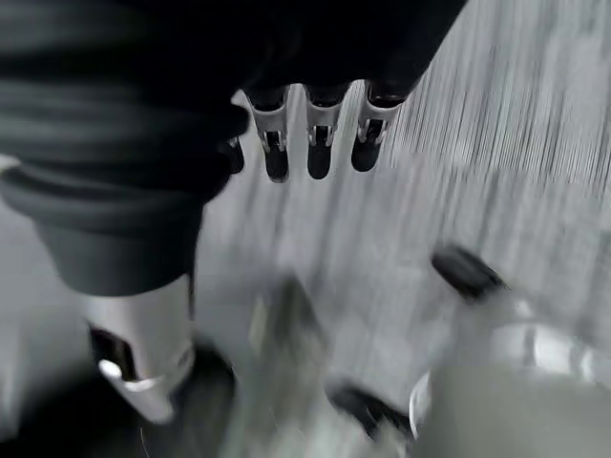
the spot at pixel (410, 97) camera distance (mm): 618
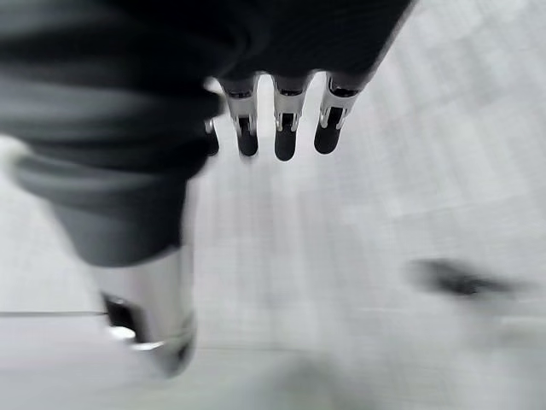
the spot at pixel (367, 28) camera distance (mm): 63
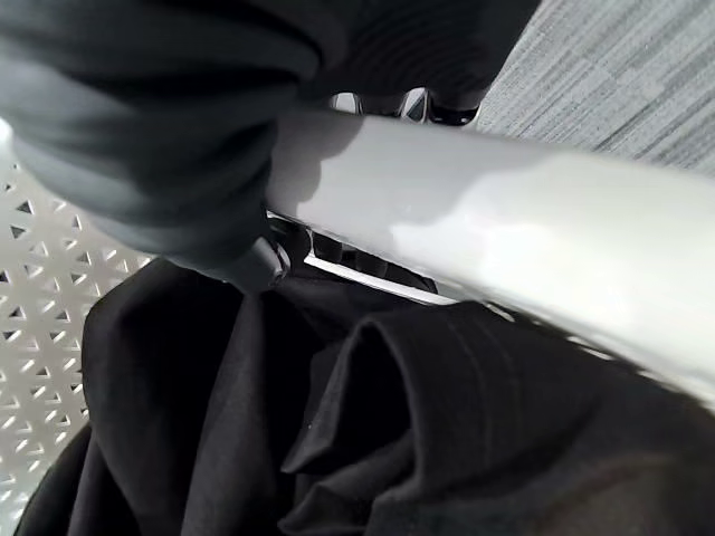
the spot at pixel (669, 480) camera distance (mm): 71
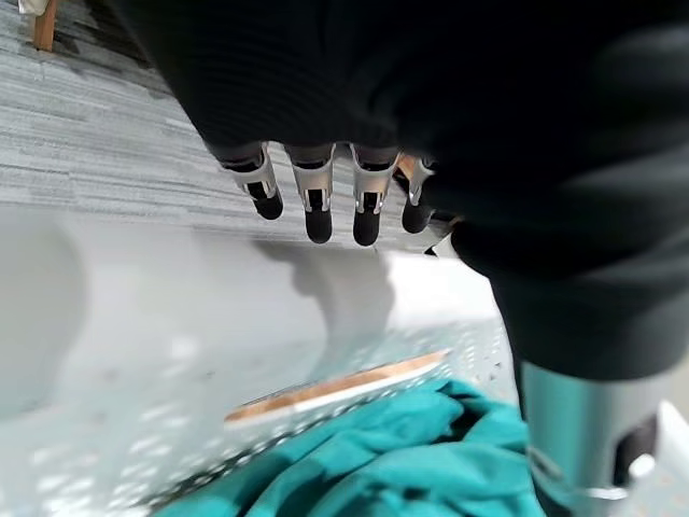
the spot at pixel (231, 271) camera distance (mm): 103
